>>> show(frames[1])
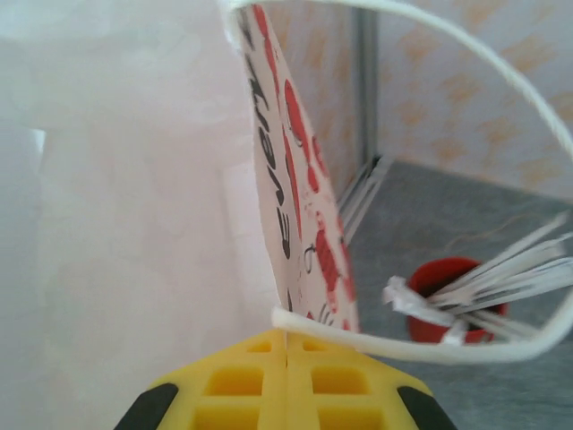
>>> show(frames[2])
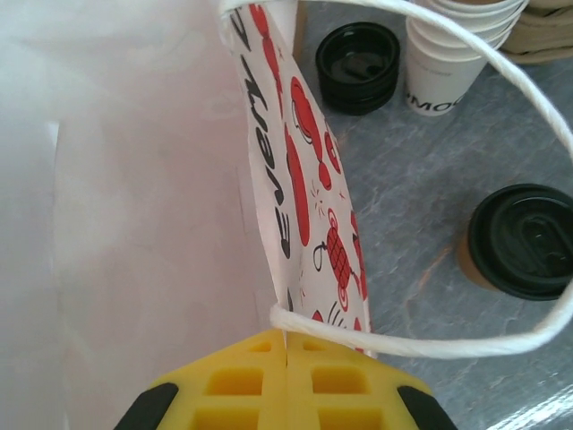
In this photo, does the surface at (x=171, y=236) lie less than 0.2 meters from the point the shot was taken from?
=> no
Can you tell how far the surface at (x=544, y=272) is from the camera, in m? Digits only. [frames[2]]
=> 0.248
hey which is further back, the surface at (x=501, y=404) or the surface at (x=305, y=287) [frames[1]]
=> surface at (x=501, y=404)
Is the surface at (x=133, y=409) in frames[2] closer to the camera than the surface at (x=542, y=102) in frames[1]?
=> yes
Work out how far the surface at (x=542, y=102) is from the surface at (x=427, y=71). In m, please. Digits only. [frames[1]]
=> 0.163
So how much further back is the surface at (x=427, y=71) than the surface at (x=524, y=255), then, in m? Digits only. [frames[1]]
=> 0.185
